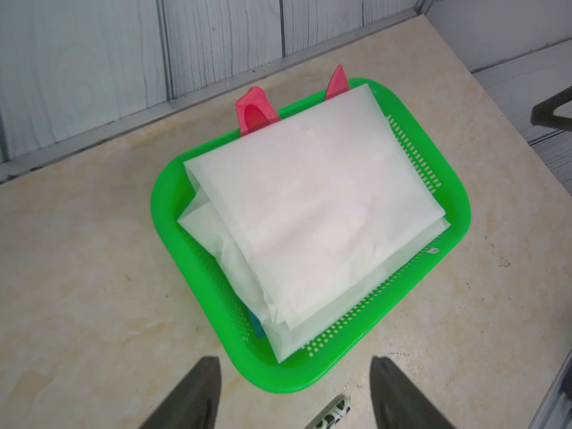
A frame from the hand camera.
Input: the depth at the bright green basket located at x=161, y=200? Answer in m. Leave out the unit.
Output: 0.248
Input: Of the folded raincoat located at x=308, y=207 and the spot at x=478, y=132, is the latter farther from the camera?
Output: yes
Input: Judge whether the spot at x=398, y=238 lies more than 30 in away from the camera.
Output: no
